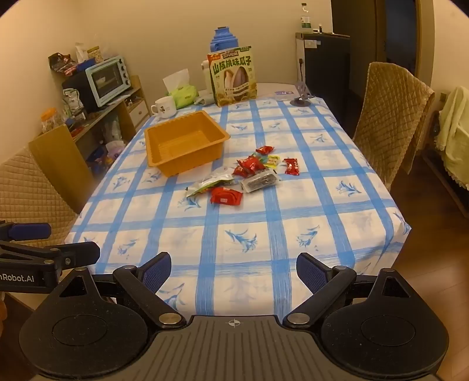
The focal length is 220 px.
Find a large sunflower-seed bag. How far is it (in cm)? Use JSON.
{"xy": [233, 76], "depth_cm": 79.9}
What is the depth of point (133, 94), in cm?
145.6
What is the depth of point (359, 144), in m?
1.09
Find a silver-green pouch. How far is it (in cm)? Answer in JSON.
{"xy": [210, 183], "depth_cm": 47.9}
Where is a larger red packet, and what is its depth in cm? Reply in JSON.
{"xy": [226, 195], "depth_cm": 44.6}
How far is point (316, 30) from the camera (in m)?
0.95
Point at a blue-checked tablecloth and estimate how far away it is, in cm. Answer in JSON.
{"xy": [234, 211], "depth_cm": 43.9}
